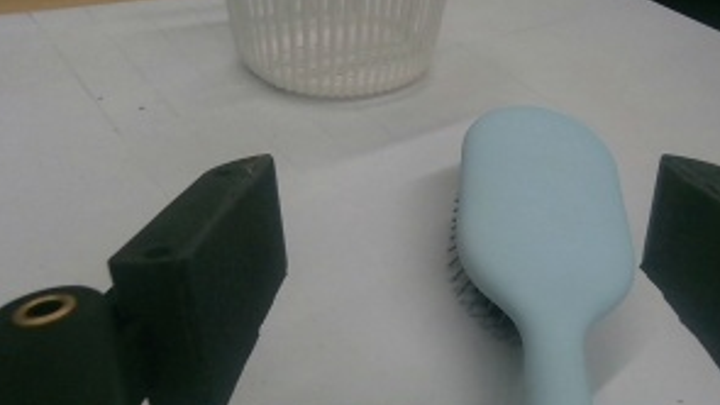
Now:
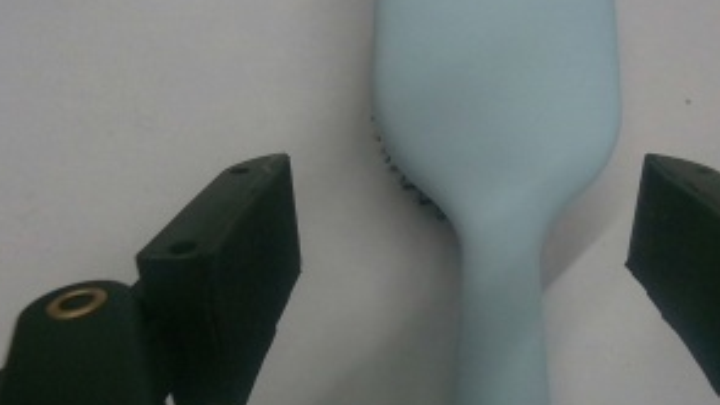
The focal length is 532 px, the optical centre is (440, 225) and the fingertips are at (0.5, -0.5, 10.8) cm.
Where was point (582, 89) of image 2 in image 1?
[604, 239]
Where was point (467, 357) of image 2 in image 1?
out of view
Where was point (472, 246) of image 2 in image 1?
[532, 333]
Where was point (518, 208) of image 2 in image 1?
[566, 309]
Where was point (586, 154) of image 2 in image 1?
[612, 282]
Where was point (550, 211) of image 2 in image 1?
[588, 316]
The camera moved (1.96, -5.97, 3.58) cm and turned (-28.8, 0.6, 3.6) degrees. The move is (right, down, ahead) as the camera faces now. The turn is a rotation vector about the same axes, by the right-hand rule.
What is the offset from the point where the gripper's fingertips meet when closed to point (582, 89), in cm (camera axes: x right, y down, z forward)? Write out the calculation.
Match in image 1: (604, 239)
Lens distortion: small
Corrected for the turn = (604, 239) rotated by (28.8, -0.6, -3.6) degrees = (610, -61)
Parallax in y = -61 − 89 = -150 px
Pixels from centre = -61 − 225 = -286 px
Depth = (focal length × move down − pixels from centre × move ahead) ÷ parallax = (532 × (-5.97) − (-286) × 3.58) ÷ (-150) = (-3176.04 − (-1023.88)) ÷ (-150) = -2152.16 ÷ (-150) = 14.3 cm
Right of the camera = (x − centre x) × depth ÷ focal length = (582 − 440) × 14.3 ÷ 532 = 3.8 cm
Down from the camera = (y − centre y) × depth ÷ focal length = (89 − 225) × 14.3 ÷ 532 = -3.7 cm
Offset = (right, down, depth) − fingertips = (3.8, -3.7, 14.3) − (0.5, -0.5, 10.8) = (3.3, -3.2, 3.5) cm
If I closed now, would that point be between the fingertips? no
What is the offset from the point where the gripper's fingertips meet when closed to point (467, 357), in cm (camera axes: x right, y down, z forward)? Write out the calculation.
Match in image 1: out of view, so can't triangulate
Estimated depth ≈ 12.8 cm
Right of the camera = (x − centre x) × depth ÷ focal length = (467 − 440) × 12.8 ÷ 532 = 0.6 cm
Down from the camera = (y − centre y) × depth ÷ focal length = (357 − 225) × 12.8 ÷ 532 = 3.2 cm
Offset = (right, down, depth) − fingertips = (0.6, 3.2, 12.8) − (0.5, -0.5, 10.8) = (0.1, 3.7, 2.0) cm
If I closed now, would that point be between the fingertips? no
